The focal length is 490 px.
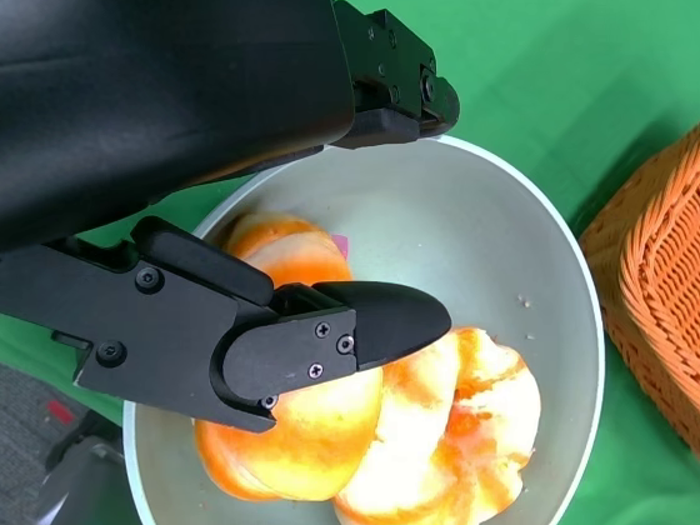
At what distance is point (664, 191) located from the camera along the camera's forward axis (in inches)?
9.68

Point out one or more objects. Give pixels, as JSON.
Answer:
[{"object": "bread", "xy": [289, 418]}]

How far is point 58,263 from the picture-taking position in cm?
8.9

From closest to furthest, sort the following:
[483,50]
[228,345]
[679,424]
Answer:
1. [228,345]
2. [483,50]
3. [679,424]

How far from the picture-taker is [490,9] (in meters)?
0.301

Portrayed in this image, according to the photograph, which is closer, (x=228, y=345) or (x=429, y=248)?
(x=228, y=345)

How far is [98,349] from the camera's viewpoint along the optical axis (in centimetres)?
9.5

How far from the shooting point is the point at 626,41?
1.103 feet

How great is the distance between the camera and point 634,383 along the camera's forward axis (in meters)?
0.350

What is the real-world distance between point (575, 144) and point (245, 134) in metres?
0.305

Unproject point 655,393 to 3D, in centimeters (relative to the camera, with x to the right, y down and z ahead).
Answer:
(21.9, 9.3, 33.9)

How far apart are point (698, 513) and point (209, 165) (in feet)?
1.550

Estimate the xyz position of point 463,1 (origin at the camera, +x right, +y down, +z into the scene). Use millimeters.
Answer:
(69, -160, 295)

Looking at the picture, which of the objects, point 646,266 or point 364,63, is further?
point 646,266

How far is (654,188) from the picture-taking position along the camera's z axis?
26.6cm

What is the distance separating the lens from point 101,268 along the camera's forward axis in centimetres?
9.2

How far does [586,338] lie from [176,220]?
0.209 m
